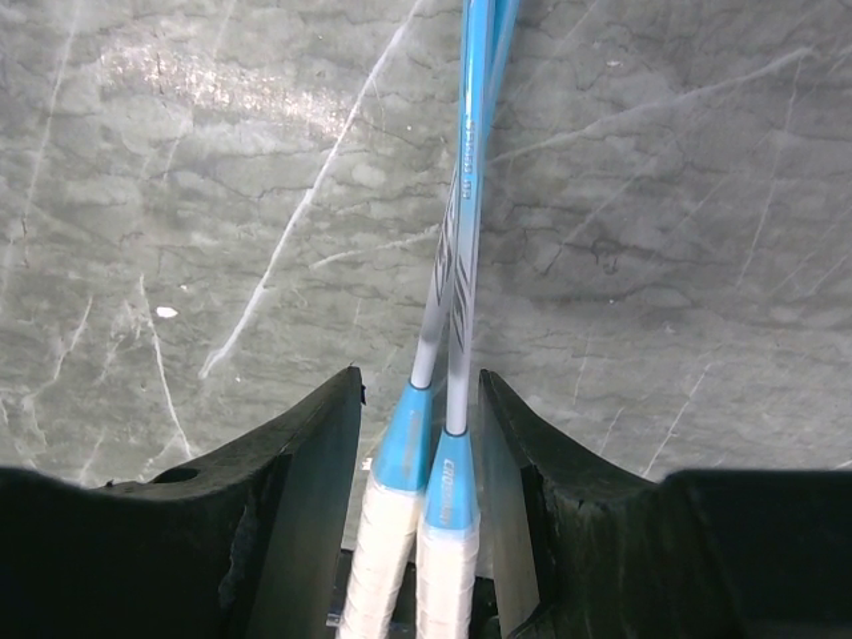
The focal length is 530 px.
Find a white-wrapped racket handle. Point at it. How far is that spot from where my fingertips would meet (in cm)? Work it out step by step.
Where the fingertips would meet: pixel (416, 382), depth: about 14.9 cm
White-wrapped racket handle: pixel (389, 511), depth: about 21.0 cm
Ahead = object depth - fingertip depth = 21.0 - 14.9 = 6.1 cm
Right of the fingertips: about -1.3 cm
Down from the fingertips: about 6.0 cm
Straight-line distance = sqrt(ahead^2 + right^2 + down^2) = sqrt(6.1^2 + (-1.3)^2 + 6.0^2) = 8.7 cm
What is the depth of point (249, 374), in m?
0.210
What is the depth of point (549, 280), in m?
0.173
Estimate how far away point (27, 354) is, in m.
0.216
